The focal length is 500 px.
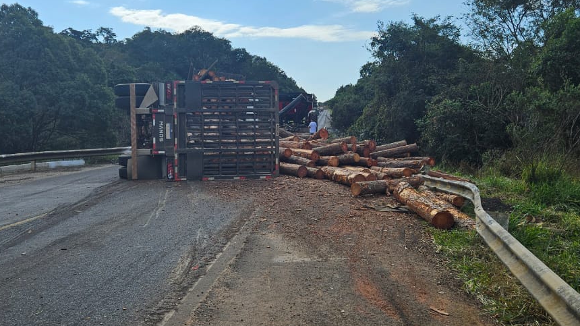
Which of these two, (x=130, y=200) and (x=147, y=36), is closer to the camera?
(x=130, y=200)

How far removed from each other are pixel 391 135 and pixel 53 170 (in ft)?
48.7

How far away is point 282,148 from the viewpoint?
53.9 feet

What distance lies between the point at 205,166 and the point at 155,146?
1.49 m

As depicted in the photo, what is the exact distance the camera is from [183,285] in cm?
515

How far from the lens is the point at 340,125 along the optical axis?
3540 cm

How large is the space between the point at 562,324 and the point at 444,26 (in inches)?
888

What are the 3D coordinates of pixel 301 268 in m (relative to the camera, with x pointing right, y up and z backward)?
(0.13, -1.24, -5.92)

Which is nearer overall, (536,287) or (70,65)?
(536,287)

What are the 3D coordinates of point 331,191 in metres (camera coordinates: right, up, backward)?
(1.00, -0.68, -12.09)

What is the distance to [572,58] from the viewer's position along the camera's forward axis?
16.8 metres

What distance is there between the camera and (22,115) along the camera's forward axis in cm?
2407

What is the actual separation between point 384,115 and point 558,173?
47.6 ft

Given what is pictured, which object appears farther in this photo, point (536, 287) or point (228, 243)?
point (228, 243)

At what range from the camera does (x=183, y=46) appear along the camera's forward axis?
59.7m

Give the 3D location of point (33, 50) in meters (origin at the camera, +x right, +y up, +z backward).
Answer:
(-13.48, 5.88, -25.35)

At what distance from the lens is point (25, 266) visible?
18.6 feet

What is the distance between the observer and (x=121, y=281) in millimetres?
5221

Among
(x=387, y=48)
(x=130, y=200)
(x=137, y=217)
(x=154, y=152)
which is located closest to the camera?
(x=137, y=217)

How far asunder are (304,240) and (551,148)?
779cm

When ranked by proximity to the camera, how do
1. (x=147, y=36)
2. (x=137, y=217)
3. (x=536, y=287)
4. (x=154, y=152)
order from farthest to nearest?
(x=147, y=36)
(x=154, y=152)
(x=137, y=217)
(x=536, y=287)

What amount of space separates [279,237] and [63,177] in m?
10.2

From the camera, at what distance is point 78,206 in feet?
31.1
